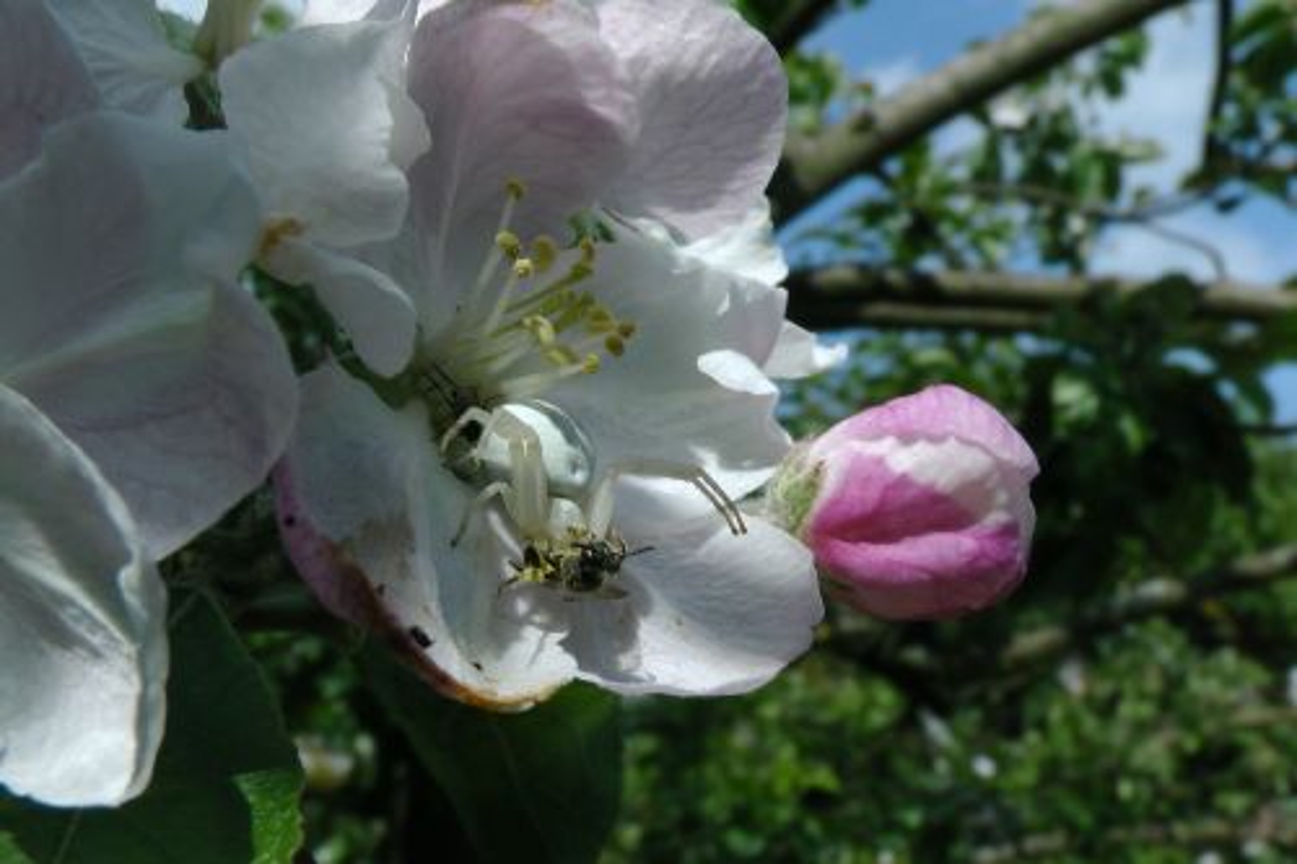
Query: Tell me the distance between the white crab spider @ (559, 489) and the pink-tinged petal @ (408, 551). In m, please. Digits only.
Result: 0.010
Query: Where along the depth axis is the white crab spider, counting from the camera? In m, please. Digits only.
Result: 0.140
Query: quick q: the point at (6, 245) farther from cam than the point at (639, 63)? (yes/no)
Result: no
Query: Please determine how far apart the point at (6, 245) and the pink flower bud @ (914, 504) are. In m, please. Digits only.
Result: 0.052
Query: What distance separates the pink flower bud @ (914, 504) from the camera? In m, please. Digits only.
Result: 0.145
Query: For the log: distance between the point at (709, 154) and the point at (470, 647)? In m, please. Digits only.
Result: 0.032
